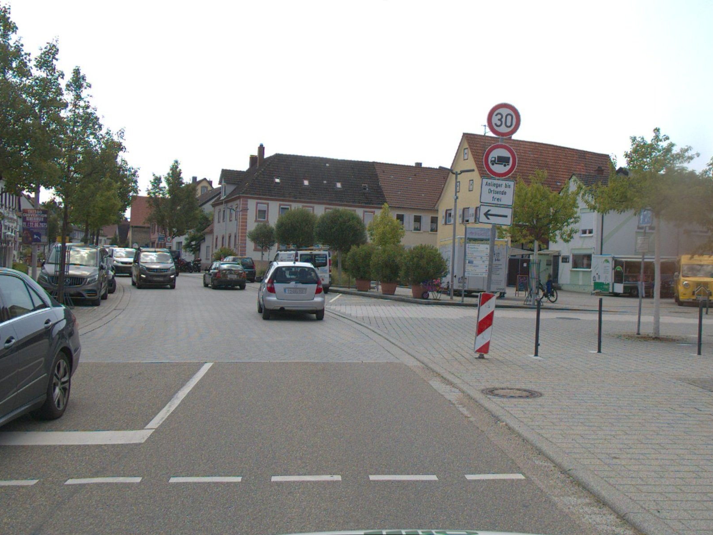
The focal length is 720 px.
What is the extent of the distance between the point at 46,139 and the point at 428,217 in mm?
61577

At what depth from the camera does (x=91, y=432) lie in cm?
650

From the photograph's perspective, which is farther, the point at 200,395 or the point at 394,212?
the point at 394,212

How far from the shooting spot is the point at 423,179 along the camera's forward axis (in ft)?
257

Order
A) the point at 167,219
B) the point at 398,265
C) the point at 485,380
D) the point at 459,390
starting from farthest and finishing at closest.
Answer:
the point at 167,219, the point at 398,265, the point at 485,380, the point at 459,390

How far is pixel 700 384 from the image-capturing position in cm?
967

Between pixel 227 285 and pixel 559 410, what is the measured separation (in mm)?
30566

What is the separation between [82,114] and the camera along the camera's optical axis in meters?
22.7

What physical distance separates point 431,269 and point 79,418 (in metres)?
22.7

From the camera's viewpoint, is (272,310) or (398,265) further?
(398,265)

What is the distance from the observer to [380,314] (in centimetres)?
2229

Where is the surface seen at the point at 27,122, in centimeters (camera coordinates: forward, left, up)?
(1454, 653, 274)

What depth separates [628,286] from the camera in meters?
45.0

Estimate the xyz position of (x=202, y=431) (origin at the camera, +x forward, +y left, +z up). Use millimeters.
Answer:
(6661, 1409, -1431)

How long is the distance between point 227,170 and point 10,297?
7153 cm

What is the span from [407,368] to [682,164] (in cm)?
983

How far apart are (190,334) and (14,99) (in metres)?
5.76

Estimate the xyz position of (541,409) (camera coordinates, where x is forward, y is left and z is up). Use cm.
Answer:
(768, -199, -146)

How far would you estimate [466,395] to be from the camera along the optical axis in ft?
28.2

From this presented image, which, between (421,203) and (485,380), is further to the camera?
(421,203)

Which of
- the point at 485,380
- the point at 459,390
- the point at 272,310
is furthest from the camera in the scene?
the point at 272,310

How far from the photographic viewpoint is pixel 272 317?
67.7ft

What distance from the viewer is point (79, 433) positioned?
6.58m
